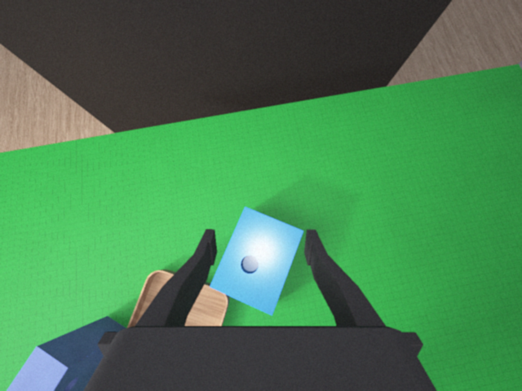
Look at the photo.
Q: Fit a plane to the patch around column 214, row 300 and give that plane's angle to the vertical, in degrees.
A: 90 degrees
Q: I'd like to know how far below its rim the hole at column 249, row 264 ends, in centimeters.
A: 3.3 centimeters
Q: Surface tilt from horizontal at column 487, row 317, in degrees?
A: 0 degrees
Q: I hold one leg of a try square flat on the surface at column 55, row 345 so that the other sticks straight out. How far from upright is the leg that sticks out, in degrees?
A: 90 degrees
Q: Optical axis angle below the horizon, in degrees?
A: 77 degrees
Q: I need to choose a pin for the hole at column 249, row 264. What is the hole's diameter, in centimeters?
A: 2.4 centimeters
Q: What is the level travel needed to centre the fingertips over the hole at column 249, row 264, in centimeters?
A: 3.1 centimeters
